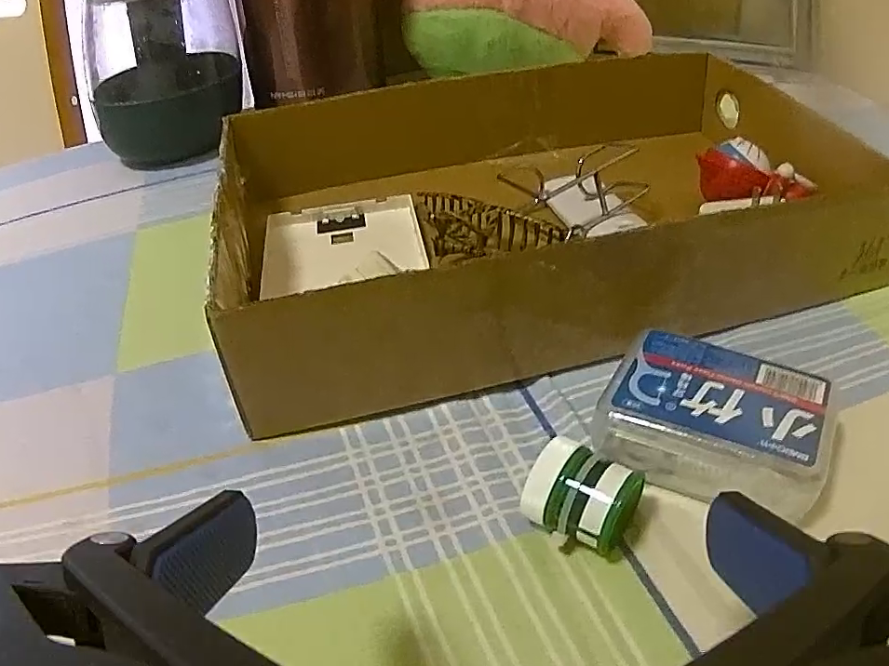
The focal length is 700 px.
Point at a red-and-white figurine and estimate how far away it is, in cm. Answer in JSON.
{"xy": [745, 169], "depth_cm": 36.1}
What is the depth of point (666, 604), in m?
0.209
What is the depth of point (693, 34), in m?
0.612
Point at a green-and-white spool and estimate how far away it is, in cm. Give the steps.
Pixel: (582, 511)
Endpoints: (561, 539), (601, 458)
Apparent span = √((601 - 561)² + (539 - 458)²) = 90 px
Physical span ≈ 3.0 cm
Depth = focal length × physical span / apparent span = 700 × 3.0 / 90 = 23.3 cm
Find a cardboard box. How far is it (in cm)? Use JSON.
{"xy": [558, 332], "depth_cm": 27.9}
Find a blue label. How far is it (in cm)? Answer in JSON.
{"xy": [721, 422], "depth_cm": 22.7}
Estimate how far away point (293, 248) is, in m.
0.378
